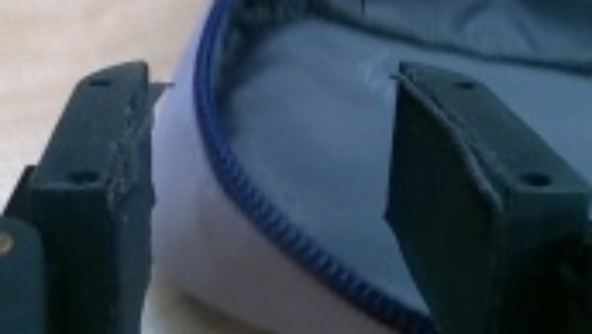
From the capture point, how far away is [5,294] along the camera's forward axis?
0.061m

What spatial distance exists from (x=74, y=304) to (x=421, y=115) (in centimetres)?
4.8

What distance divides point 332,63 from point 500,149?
0.113 metres

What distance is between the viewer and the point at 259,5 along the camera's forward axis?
19.6 cm

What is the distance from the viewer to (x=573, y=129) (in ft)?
0.643

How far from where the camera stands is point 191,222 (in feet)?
0.469

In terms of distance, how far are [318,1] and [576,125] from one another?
0.073 meters

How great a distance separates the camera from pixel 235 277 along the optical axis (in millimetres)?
140

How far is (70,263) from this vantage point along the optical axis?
7.3 centimetres

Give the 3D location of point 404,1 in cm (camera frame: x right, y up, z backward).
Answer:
(3.0, 4.7, -21.3)

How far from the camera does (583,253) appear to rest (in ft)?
0.249

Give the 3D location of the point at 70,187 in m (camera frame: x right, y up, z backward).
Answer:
(-0.022, -0.002, -0.071)

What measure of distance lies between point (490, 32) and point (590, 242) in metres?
0.147

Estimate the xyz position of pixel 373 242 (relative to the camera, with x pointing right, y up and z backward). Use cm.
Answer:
(1.5, -1.5, -15.5)

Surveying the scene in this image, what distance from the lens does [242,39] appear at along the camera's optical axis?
19.0cm

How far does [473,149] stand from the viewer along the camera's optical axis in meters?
0.084

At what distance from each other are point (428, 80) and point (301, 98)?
0.282ft
